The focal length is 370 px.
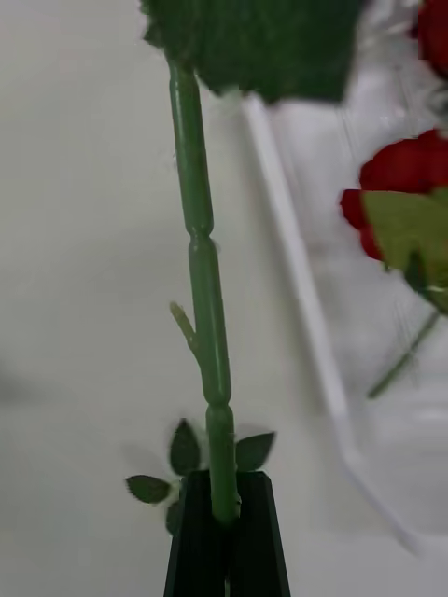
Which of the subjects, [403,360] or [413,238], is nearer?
[413,238]

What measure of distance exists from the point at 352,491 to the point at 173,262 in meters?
0.27

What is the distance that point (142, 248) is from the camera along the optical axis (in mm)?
368

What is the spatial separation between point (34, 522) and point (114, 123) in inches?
18.18

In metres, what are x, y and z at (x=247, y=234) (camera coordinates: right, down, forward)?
(0.026, -0.060, 0.336)

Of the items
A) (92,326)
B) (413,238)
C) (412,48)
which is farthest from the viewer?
(92,326)

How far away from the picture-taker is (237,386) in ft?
1.14

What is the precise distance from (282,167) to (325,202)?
0.156 ft

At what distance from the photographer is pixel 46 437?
417 millimetres

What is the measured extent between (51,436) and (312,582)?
30.7 cm

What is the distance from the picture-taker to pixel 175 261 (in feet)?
1.18

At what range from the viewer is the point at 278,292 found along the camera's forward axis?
33.1 cm

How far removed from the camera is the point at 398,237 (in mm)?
216

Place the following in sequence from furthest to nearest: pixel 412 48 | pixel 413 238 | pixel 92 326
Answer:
pixel 92 326 → pixel 412 48 → pixel 413 238

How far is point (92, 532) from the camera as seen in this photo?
0.41 meters

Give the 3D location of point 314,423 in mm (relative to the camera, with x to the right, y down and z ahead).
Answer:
(85, 111, 328)

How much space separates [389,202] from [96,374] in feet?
1.06

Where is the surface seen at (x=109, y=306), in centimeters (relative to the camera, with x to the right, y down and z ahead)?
(-11.4, 0.7, 38.3)

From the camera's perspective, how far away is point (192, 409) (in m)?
0.36

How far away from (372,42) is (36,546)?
0.62 meters

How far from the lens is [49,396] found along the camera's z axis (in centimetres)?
41.3

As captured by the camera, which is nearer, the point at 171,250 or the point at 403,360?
the point at 403,360

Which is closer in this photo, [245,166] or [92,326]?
[245,166]
